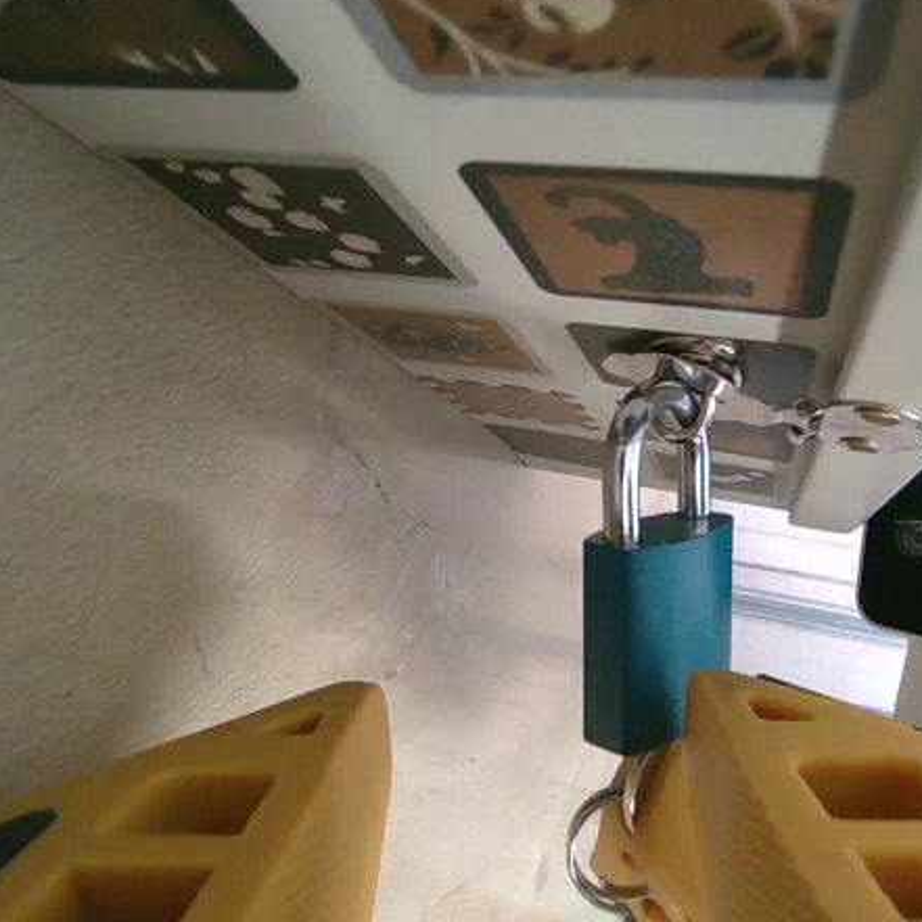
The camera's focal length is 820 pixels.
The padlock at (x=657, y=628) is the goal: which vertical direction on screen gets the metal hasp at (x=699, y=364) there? Down.
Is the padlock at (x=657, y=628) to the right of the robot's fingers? Yes.
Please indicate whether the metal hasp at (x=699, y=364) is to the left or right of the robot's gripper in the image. Right.
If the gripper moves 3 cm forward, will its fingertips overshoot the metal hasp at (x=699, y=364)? Yes.
